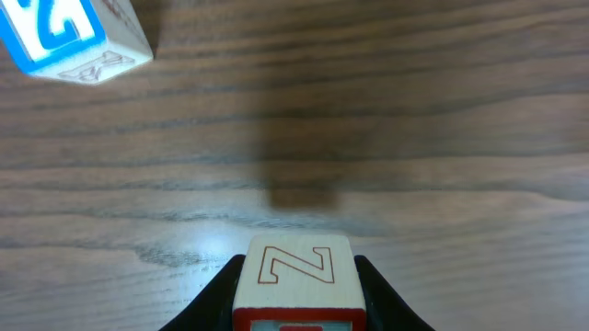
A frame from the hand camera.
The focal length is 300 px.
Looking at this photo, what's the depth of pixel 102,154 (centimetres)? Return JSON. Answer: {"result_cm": 12.5}
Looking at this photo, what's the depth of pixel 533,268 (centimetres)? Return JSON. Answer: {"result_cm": 13.2}
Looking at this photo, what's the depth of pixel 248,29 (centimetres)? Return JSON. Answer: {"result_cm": 11.6}
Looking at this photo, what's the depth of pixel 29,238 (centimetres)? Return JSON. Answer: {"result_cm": 13.1}
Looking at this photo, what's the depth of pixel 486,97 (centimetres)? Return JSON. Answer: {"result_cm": 12.0}
